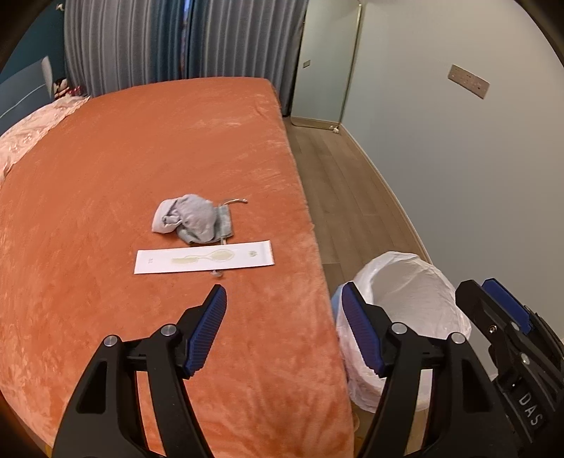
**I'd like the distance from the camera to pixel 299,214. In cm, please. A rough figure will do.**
Around 41 cm.

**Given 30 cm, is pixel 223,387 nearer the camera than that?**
Yes.

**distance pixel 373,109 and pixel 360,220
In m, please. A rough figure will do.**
Around 0.92 m.

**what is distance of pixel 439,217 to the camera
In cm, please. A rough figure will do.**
Around 89 cm.

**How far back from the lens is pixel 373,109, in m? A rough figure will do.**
Around 1.36 m.

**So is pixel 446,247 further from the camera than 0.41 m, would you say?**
Yes.

